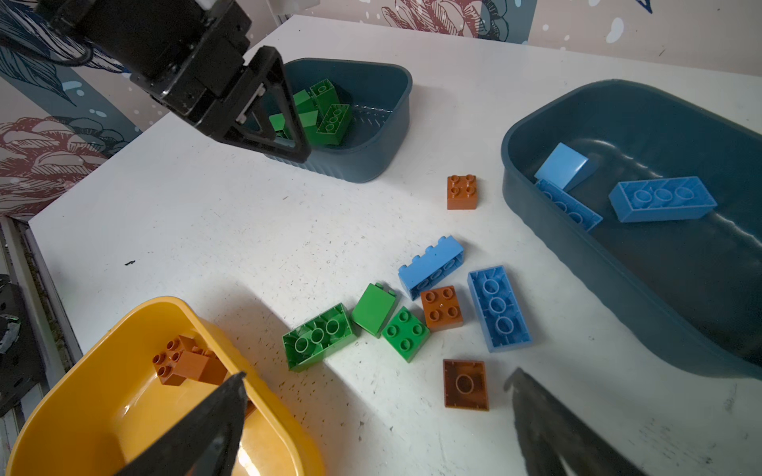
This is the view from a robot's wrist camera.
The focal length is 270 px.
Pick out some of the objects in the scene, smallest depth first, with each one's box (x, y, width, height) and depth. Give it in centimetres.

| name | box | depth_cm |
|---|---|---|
| brown toy brick | [443, 360, 46, 51] | 21.0 |
| blue toy brick | [468, 266, 64, 86] | 23.1 |
| green toy brick | [382, 307, 48, 56] | 23.7 |
| blue toy brick | [609, 177, 108, 46] | 23.7 |
| brown toy brick | [421, 286, 43, 46] | 24.0 |
| brown toy brick | [174, 352, 53, 33] | 24.5 |
| blue toy brick | [398, 236, 66, 64] | 25.0 |
| blue toy brick | [535, 180, 67, 52] | 25.7 |
| green toy brick | [351, 284, 45, 54] | 25.8 |
| green toy brick | [283, 303, 74, 69] | 25.8 |
| yellow plastic bin | [7, 297, 318, 179] | 26.4 |
| brown toy brick | [152, 351, 34, 35] | 26.7 |
| blue toy brick | [535, 143, 63, 48] | 27.2 |
| brown toy brick | [447, 175, 31, 35] | 29.7 |
| green toy brick | [317, 104, 35, 41] | 39.8 |
| dark blue plastic bin | [267, 58, 145, 125] | 40.5 |
| green toy brick | [310, 79, 30, 37] | 40.6 |

